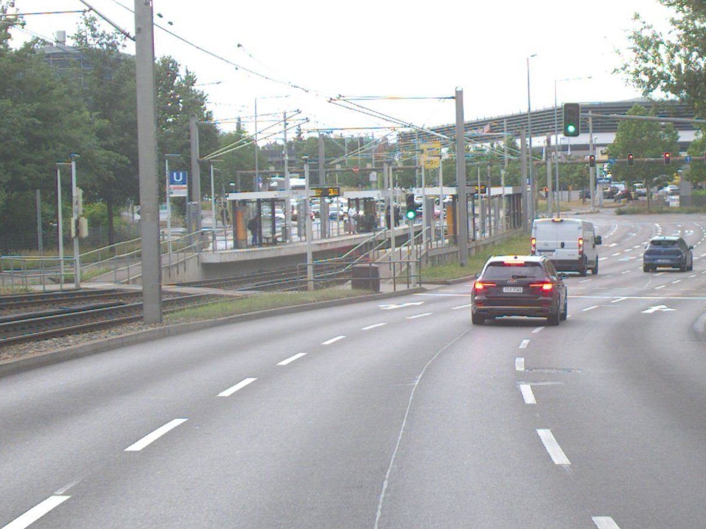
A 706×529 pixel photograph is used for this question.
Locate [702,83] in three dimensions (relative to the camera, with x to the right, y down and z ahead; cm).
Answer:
(627, -324, 3689)

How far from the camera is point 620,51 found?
3922cm

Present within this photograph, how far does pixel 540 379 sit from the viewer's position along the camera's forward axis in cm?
2491

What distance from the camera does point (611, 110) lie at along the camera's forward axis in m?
63.5

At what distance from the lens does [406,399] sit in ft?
69.6

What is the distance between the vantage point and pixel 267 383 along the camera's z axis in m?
23.7

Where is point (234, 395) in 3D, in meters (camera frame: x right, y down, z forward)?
(-1.25, 1.37, 21.67)

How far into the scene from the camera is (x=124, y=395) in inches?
855

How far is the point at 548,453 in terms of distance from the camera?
51.4ft

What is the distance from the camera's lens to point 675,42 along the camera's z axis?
37.3m

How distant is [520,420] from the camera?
18.9 m
